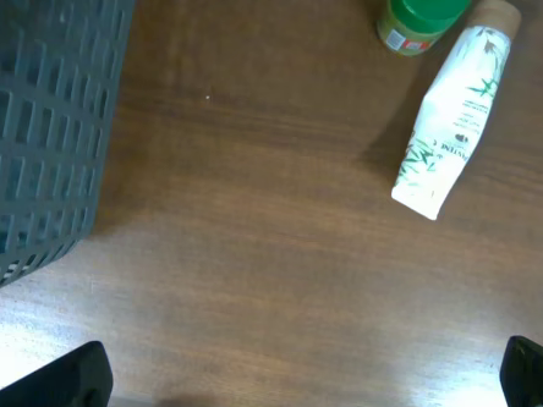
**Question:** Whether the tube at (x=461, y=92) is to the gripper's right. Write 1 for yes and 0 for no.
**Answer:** 1

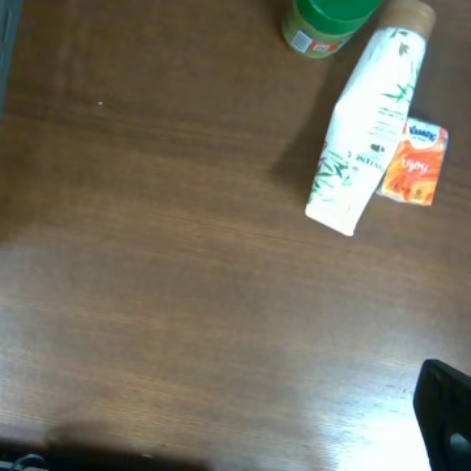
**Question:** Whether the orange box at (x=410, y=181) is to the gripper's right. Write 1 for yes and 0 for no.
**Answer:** 1

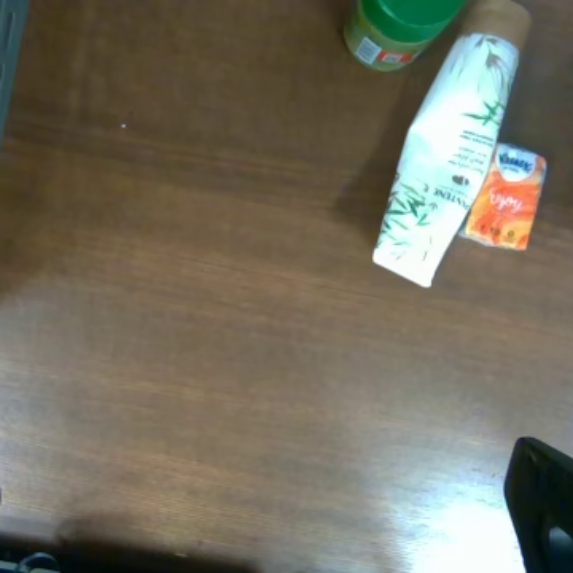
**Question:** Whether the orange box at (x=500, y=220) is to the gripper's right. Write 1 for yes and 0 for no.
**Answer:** 1

